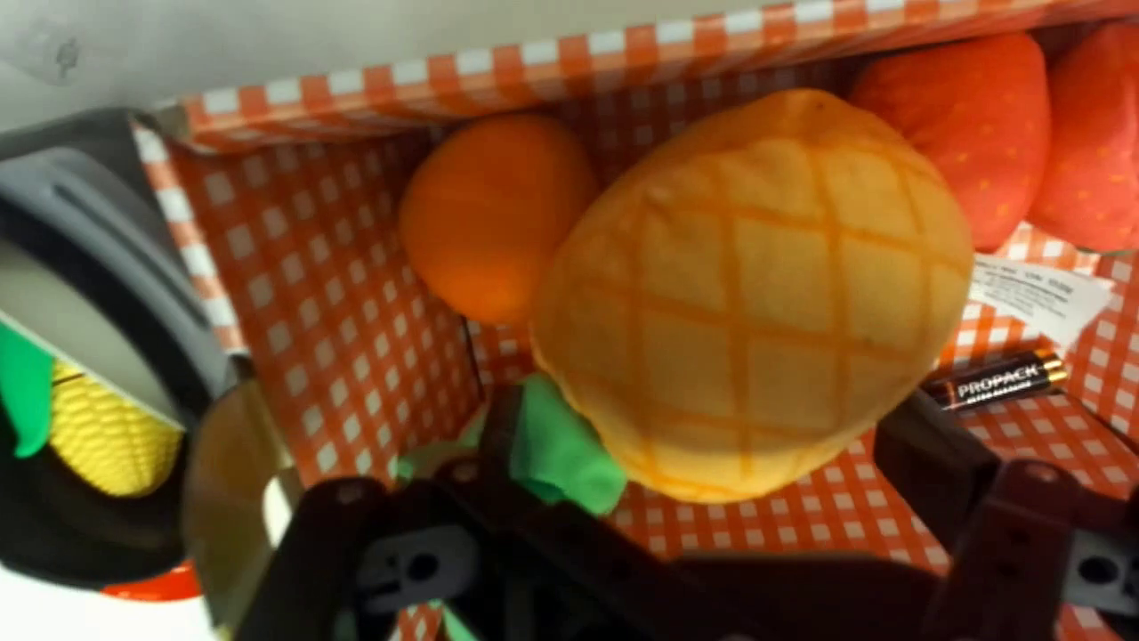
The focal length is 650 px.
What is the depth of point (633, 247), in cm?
13.0
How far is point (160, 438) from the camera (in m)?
0.198
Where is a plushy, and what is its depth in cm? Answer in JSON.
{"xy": [749, 305], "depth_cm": 12.2}
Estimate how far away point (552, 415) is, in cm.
15.8
